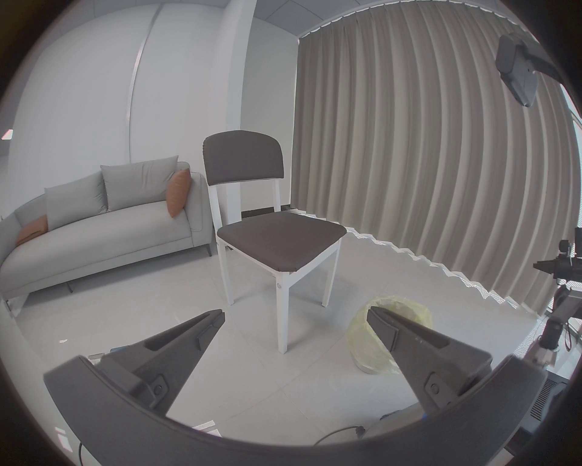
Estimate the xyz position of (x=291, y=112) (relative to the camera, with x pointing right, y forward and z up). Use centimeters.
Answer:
(0.0, 197.5, 178.1)

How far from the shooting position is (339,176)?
1767 mm

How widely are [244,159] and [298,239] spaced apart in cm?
38.3

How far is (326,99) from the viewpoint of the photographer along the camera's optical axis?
1.645 meters

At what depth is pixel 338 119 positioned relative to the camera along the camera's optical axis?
1536 mm

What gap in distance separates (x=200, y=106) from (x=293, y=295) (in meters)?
1.964

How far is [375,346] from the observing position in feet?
1.236

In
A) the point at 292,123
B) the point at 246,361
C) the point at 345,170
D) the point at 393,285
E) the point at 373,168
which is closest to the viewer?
the point at 246,361

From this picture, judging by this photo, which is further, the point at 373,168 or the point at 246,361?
the point at 373,168

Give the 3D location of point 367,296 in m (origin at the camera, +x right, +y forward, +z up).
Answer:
(0.444, 0.825, -0.370)

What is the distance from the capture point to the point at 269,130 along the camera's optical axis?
187.3 centimetres

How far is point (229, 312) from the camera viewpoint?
70.8cm

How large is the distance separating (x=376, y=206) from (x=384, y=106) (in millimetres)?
1033

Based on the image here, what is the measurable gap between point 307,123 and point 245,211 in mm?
1529

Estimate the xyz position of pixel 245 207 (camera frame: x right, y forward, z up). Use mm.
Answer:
(-602, 2012, 330)

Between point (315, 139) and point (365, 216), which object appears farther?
point (315, 139)

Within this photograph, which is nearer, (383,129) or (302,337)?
(302,337)

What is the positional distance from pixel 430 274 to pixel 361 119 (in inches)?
63.63

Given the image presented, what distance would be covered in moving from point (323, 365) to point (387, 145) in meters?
1.798

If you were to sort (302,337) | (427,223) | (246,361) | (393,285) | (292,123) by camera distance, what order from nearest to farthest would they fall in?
(246,361)
(302,337)
(393,285)
(427,223)
(292,123)

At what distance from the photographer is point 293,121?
2044 mm

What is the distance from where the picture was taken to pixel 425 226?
3.792 ft

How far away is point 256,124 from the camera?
1744mm
